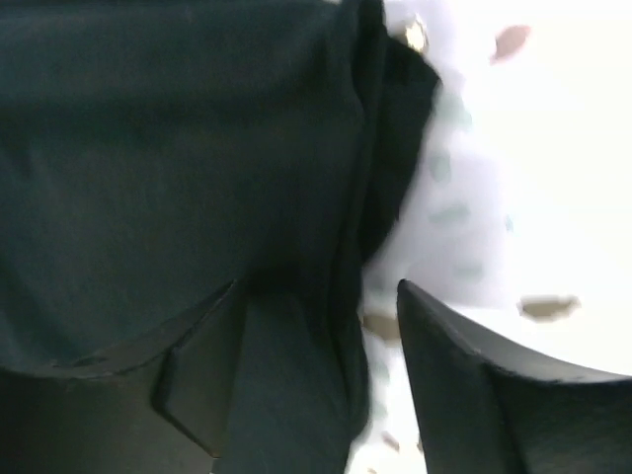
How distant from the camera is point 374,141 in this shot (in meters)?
0.126

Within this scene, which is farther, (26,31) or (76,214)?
(76,214)

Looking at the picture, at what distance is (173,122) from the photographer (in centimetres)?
13.5

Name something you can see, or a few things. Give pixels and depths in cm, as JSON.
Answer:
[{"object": "black t-shirt", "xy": [178, 148], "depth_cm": 13.9}]

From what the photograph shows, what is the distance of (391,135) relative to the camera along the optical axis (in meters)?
0.127

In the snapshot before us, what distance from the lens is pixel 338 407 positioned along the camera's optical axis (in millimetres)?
170

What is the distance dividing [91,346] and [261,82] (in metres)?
0.155

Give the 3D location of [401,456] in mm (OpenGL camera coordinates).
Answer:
(40, -110, -198)

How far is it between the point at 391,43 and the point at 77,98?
0.368ft

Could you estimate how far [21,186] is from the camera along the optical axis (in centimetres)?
16.5

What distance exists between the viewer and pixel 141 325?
17.5 centimetres

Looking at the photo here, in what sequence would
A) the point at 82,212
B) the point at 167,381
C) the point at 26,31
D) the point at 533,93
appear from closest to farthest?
1. the point at 167,381
2. the point at 533,93
3. the point at 26,31
4. the point at 82,212

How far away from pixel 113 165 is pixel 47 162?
3.2 centimetres

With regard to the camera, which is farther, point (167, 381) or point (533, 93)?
point (533, 93)

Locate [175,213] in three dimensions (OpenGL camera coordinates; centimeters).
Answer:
(-5.7, 1.1, -15.0)

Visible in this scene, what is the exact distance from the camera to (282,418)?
17.5 cm

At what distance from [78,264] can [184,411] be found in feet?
0.401

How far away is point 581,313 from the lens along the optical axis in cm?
13.7
